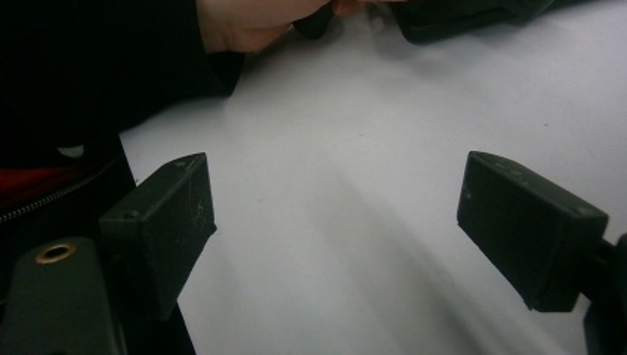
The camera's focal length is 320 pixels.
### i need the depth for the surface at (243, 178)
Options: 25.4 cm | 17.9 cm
17.9 cm

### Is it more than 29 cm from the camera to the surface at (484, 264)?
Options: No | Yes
No

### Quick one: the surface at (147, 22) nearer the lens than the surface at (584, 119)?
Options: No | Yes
No

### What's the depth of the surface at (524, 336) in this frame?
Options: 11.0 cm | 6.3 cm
11.0 cm

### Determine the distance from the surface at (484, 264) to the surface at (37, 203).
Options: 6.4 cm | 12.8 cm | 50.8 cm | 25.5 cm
25.5 cm

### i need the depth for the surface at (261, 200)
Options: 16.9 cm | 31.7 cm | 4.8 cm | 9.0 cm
16.9 cm

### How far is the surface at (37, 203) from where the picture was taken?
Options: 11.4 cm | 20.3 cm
20.3 cm

